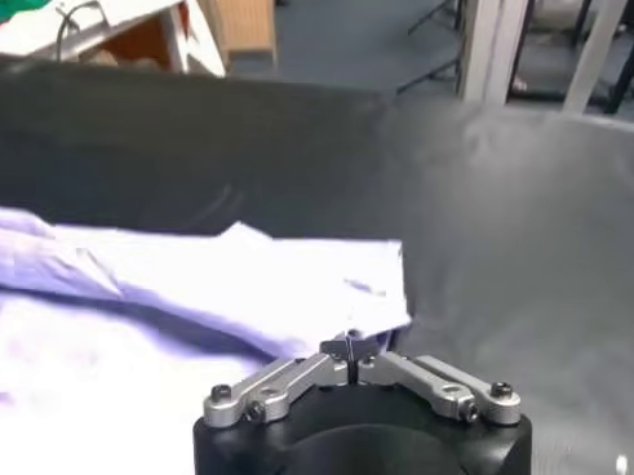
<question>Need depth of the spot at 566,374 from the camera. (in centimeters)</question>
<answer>22.7 centimeters</answer>
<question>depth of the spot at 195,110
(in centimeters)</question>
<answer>46.7 centimeters</answer>
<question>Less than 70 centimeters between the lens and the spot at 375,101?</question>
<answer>yes</answer>
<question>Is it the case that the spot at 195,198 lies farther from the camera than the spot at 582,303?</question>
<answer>yes</answer>
